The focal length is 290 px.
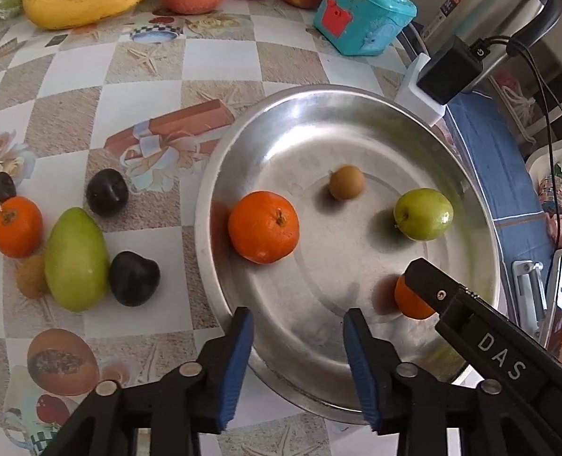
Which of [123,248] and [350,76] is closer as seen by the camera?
[123,248]

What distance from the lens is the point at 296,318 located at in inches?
6.56

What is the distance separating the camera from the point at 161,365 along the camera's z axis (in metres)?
0.137

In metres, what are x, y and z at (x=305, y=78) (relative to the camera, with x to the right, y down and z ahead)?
(0.020, -0.135, 0.236)

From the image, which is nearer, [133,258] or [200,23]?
[133,258]

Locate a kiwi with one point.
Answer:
(32, 277)

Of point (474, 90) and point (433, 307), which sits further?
point (474, 90)

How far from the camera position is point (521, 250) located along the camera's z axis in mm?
263

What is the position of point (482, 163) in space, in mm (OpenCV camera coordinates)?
(245, -82, 286)

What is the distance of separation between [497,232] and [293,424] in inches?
10.98

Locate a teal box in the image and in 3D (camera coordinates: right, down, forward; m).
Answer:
[361, 11], at (0.075, -0.212, 0.216)

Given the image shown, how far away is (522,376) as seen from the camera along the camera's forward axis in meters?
0.056

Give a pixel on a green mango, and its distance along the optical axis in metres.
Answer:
(76,261), 0.113 metres

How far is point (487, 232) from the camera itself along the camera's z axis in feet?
0.663

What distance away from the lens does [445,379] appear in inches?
5.89

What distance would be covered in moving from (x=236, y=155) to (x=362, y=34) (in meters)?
0.204

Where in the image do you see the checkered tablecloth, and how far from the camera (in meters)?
(69,96), 0.168 meters

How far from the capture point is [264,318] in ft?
0.514

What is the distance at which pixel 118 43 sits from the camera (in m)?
0.195

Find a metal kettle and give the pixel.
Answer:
(498, 2)

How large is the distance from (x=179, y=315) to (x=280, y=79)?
0.201 m

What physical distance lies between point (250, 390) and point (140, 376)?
0.209ft
